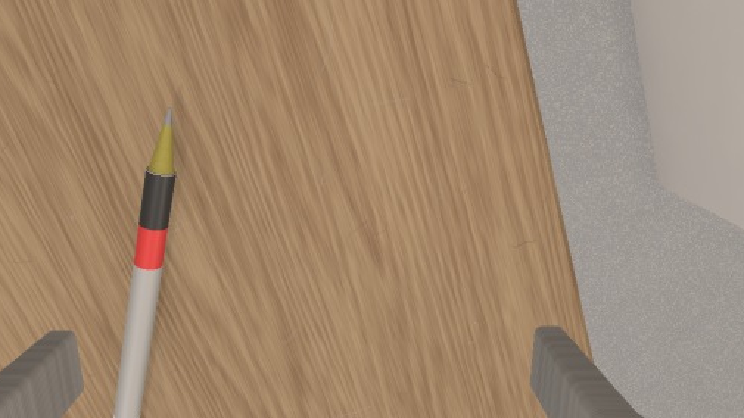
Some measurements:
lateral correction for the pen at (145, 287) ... left
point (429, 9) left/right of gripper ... right
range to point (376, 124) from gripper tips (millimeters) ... 103
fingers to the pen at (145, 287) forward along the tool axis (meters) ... 0.09
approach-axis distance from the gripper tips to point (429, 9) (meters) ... 0.09
